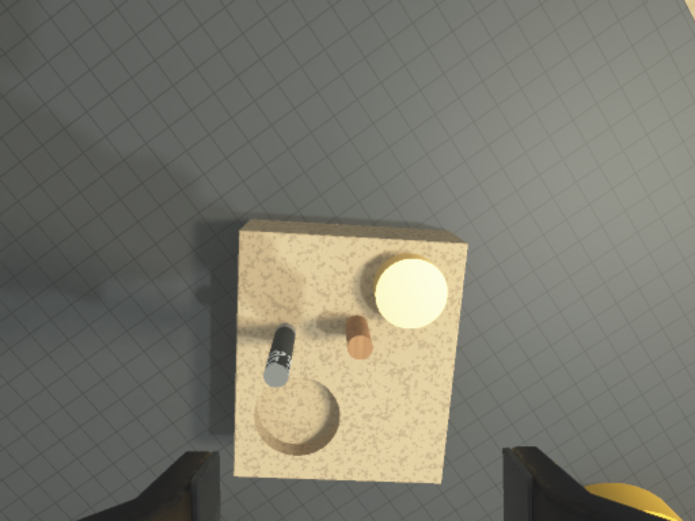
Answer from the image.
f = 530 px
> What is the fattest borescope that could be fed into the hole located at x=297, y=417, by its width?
4.1 centimetres
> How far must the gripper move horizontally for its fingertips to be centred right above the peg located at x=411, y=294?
3.4 centimetres
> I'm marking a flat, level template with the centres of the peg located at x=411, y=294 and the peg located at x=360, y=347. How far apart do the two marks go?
2.9 centimetres
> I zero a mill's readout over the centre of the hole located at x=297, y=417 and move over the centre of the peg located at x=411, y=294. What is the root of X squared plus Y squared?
8.1 centimetres
